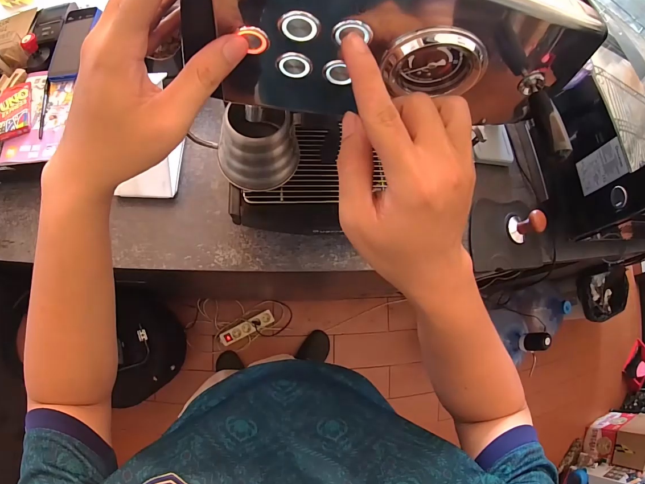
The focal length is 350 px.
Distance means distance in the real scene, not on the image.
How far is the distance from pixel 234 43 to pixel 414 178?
12.1 centimetres

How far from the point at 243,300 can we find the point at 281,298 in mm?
152

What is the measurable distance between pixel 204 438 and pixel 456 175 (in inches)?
10.36

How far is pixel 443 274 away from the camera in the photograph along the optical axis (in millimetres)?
219

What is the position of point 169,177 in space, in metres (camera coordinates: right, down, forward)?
(-0.244, -0.103, 0.516)

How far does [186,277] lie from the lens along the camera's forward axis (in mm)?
1282

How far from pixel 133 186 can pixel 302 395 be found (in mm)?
407

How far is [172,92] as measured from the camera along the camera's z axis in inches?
6.23

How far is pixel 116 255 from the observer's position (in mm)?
513

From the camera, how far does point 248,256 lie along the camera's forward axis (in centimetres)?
56.4

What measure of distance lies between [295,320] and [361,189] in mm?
1223

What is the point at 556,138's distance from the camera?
0.626 ft

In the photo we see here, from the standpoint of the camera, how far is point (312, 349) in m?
1.361

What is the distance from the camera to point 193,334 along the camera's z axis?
1.273 meters

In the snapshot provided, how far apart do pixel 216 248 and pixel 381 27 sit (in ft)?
1.487

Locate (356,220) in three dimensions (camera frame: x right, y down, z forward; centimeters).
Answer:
(2.0, -1.2, 20.6)

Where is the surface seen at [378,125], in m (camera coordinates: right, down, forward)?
(0.030, -0.059, 0.171)

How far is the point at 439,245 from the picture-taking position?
203 millimetres
